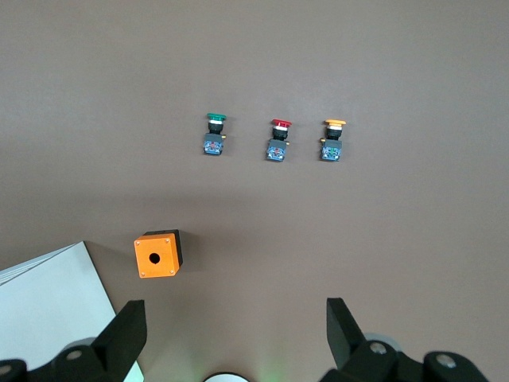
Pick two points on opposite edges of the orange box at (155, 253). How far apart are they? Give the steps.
Physical span ≈ 8.5 cm
Edges: (136, 256), (180, 251)
Span in the image = √((180 - 136)² + (256 - 251)²) = 44 px
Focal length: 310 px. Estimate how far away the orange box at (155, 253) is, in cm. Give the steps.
Distance = focal length × physical span / span in the image = 310 × 8.5 / 44 = 59.9 cm
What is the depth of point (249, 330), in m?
0.686
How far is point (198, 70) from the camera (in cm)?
60.2
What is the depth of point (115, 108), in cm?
61.8
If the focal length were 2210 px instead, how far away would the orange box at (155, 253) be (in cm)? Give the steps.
Distance = focal length × physical span / span in the image = 2210 × 8.5 / 44 = 426.9 cm
